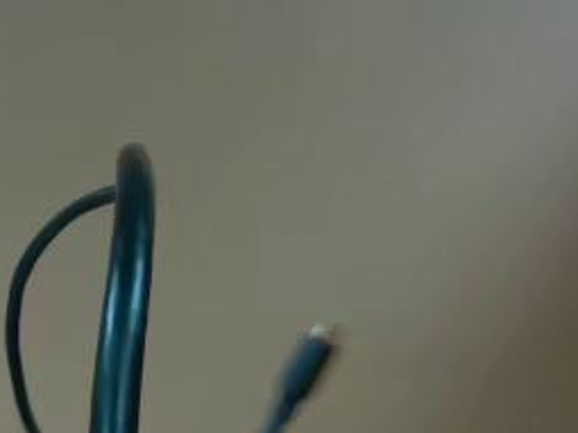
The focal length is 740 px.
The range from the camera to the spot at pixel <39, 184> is 54.7 centimeters.
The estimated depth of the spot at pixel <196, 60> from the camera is 54.9 centimeters.
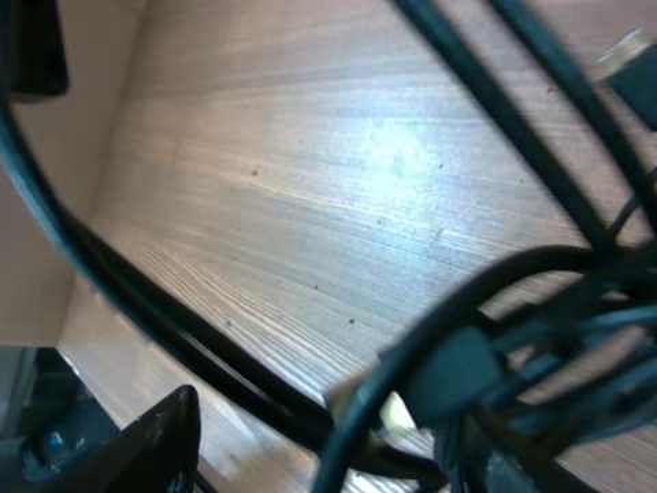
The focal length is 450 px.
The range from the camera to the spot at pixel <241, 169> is 57.2 centimeters.
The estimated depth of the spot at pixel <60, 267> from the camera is 84.0 centimeters.
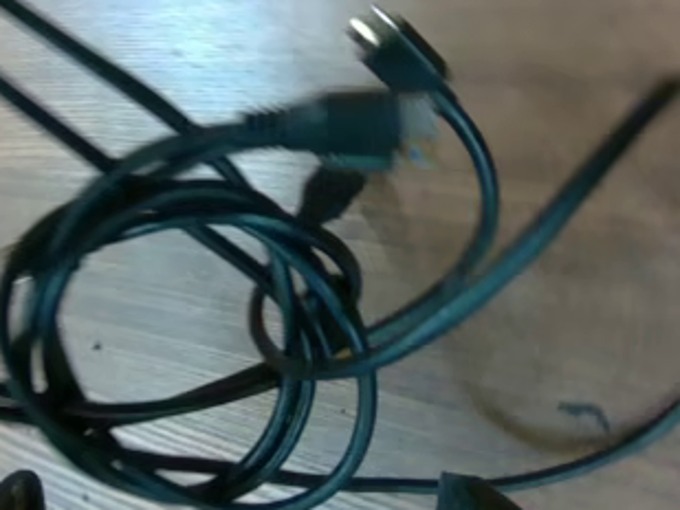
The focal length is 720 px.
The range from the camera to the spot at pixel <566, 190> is 27.7 centimeters.
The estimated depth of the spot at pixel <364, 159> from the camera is 18.8 centimeters.
